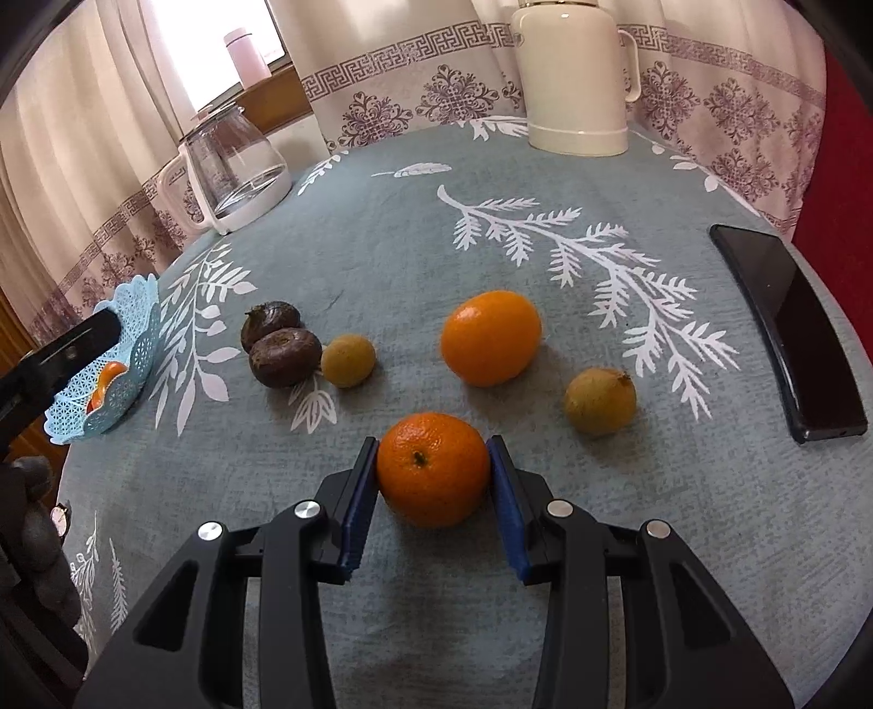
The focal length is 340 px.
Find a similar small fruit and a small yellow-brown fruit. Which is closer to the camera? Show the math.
Similar small fruit: pixel (348, 361), depth ≈ 15.6 cm
Small yellow-brown fruit: pixel (601, 401), depth ≈ 10.8 cm
Comparison: 10.8 < 15.6
Closer to the camera: small yellow-brown fruit
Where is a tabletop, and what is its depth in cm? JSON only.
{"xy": [382, 218], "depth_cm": 27.4}
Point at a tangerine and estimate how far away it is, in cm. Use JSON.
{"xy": [434, 469], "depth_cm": 9.6}
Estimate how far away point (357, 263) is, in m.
0.241
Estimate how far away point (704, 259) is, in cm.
15.8
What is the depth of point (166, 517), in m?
0.137
